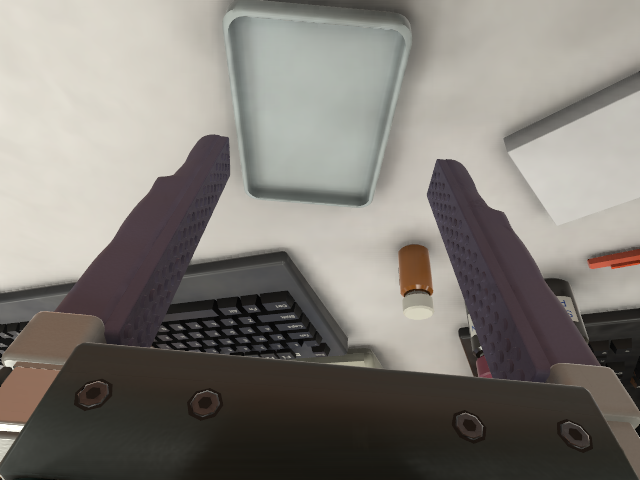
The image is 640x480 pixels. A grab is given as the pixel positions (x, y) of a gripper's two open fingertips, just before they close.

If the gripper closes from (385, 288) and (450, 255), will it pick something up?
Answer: Yes

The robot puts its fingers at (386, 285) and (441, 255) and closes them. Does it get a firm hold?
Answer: Yes

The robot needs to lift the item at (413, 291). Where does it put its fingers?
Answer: [[382, 275], [447, 270]]

